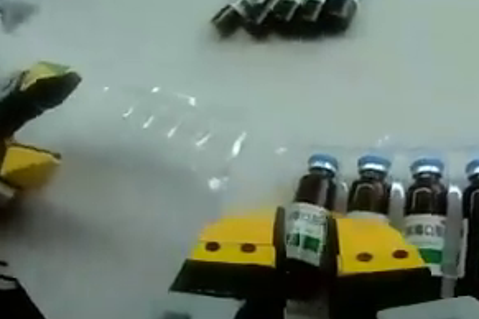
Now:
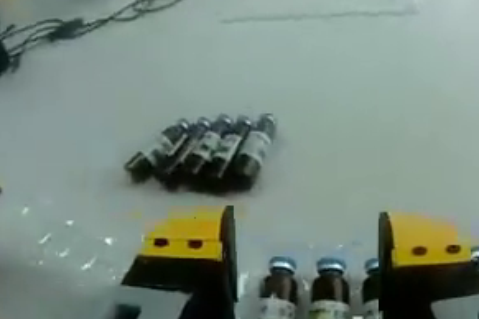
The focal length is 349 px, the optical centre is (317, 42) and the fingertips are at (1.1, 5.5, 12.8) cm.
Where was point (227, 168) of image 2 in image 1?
[322, 11]
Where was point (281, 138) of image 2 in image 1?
out of view
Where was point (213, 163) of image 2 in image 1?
[306, 7]
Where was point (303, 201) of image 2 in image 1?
[402, 45]
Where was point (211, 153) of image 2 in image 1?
out of view
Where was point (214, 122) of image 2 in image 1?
out of view
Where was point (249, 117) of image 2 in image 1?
out of view
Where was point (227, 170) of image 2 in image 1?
[322, 12]
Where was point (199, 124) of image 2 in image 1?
out of view
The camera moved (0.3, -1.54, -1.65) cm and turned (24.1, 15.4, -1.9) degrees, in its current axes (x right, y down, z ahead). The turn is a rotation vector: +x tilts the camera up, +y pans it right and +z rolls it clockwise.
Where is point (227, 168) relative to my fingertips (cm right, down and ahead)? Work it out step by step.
Same point in image 1: (322, 11)
Lens distortion: too large to triangulate
Estimated depth ≈ 22.4 cm
Right of the camera ≈ -6.2 cm
Down from the camera ≈ 8.7 cm
Offset = (right, down, depth) - fingertips = (-6.2, 8.7, 22.4) - (1.1, 5.5, 12.8) = (-7.3, 3.2, 9.6) cm
Is that point where the fingertips would close? no
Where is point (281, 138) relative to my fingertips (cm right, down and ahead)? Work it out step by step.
Same point in image 1: out of view, so can't triangulate
Estimated depth ≈ 26.5 cm
Right of the camera ≈ -2.8 cm
Down from the camera ≈ 7.5 cm
Offset = (right, down, depth) - fingertips = (-2.8, 7.5, 26.5) - (1.1, 5.5, 12.8) = (-3.9, 2.0, 13.7) cm
Is that point where the fingertips would close? no
